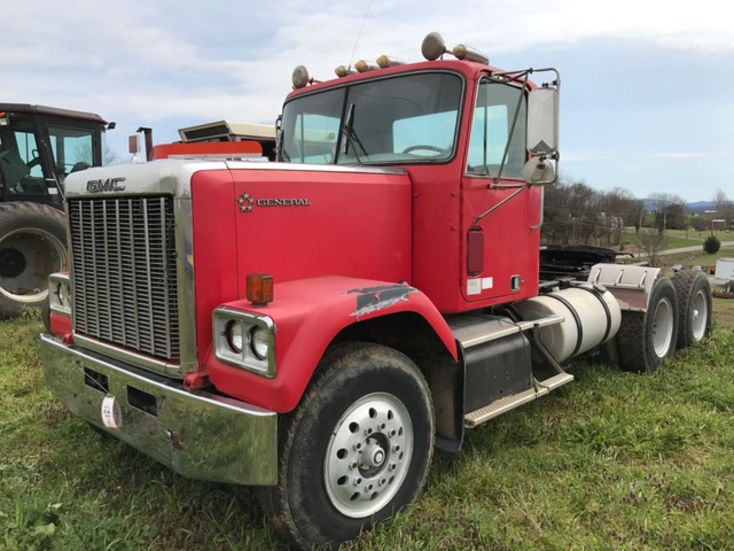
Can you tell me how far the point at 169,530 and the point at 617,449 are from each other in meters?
2.86

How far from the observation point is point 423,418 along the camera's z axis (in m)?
3.19

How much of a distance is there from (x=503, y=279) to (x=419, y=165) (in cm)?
108

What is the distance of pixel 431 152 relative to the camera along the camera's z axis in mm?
3773

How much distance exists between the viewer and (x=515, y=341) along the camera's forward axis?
13.3 feet

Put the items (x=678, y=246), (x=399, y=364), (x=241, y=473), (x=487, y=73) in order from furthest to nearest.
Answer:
(x=678, y=246)
(x=487, y=73)
(x=399, y=364)
(x=241, y=473)

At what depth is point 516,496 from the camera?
3.35 meters

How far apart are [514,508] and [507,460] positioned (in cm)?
60

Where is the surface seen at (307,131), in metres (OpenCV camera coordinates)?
(-0.43, -1.05, 4.33)

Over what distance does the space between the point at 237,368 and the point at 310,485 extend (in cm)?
63

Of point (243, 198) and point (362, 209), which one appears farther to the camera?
point (362, 209)

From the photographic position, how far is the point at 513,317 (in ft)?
14.9

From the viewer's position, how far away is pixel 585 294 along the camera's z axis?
5398 mm

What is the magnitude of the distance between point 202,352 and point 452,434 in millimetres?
1554

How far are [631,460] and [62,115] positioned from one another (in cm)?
880

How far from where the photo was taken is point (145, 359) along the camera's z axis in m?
3.01

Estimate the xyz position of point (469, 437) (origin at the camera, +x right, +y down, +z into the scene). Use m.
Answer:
(0.72, 1.13, 4.16)

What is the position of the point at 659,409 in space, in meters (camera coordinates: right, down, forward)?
(2.30, 1.05, 4.66)

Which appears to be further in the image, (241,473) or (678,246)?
(678,246)

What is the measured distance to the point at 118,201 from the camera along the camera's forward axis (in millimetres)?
3074

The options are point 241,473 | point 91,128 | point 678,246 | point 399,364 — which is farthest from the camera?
point 678,246

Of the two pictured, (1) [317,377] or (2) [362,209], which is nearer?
(1) [317,377]

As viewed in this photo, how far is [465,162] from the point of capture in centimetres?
370
